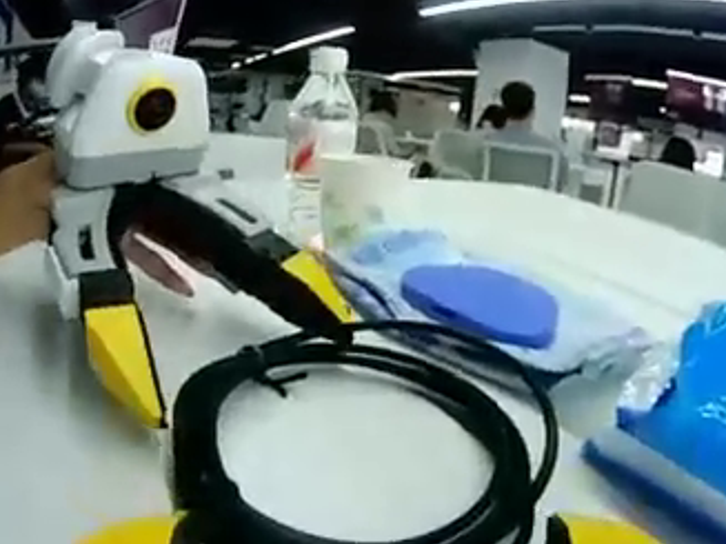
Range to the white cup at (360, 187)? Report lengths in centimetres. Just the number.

33.8

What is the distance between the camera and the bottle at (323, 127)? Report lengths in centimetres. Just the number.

37.7

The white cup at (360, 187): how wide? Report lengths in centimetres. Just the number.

5.9

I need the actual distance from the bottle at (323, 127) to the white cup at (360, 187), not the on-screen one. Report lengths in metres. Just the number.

0.082

